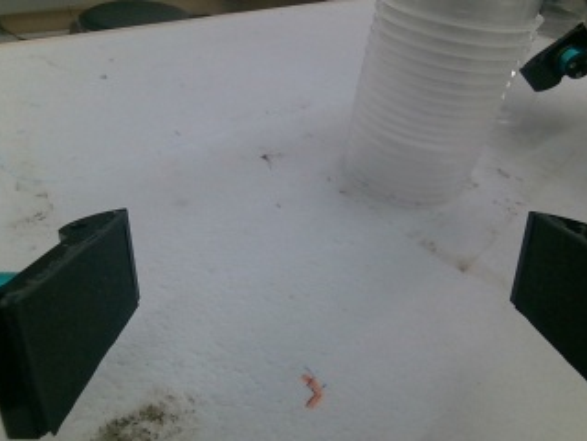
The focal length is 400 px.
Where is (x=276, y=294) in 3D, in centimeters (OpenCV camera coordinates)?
(-0.7, 2.9, 15.8)

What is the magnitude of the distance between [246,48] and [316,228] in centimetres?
25.4

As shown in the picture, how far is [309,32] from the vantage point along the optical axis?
0.438 meters

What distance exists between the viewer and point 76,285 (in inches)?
2.69

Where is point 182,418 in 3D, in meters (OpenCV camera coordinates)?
(-0.033, 0.059, 0.119)

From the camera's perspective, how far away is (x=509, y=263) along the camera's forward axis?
0.614 ft

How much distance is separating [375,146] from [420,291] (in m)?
0.077

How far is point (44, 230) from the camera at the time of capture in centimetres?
17.0

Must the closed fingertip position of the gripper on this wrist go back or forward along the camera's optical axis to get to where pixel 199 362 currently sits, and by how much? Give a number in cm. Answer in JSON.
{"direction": "forward", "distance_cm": 1.9}

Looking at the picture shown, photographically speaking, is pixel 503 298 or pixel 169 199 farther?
pixel 169 199

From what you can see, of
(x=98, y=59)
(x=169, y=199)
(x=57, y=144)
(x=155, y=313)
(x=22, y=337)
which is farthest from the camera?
(x=98, y=59)

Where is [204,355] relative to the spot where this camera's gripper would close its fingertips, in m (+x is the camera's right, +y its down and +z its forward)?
(-0.038, 0.038, 0.021)

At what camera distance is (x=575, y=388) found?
0.464 feet

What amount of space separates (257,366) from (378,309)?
54 millimetres

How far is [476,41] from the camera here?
0.520ft

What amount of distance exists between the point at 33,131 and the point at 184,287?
6.01 inches

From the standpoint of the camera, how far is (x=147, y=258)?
0.166 m

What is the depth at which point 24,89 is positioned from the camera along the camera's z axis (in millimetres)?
267

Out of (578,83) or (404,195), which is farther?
(578,83)

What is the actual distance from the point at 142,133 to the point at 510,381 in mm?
224

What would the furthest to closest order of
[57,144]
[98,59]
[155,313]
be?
[98,59]
[57,144]
[155,313]

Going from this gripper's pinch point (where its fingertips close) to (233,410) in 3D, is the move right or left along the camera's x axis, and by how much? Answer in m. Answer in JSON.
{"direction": "left", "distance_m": 0.026}

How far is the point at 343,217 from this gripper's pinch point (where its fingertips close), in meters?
0.088

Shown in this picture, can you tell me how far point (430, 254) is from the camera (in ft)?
0.608

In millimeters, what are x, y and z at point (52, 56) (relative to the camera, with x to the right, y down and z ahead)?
(-193, -132, 314)

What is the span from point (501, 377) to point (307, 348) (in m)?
0.070

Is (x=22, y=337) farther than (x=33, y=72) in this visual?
No
